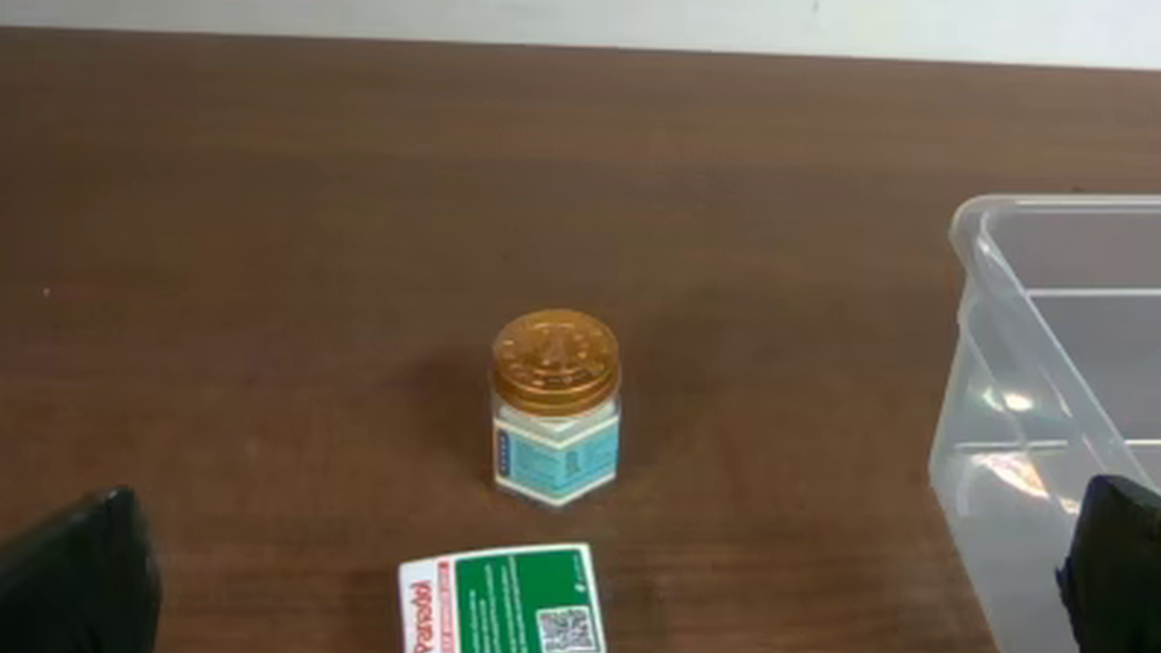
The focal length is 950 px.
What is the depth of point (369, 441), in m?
0.321
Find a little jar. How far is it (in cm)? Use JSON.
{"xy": [555, 345], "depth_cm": 29.1}
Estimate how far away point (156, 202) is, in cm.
44.0
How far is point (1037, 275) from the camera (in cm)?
29.1
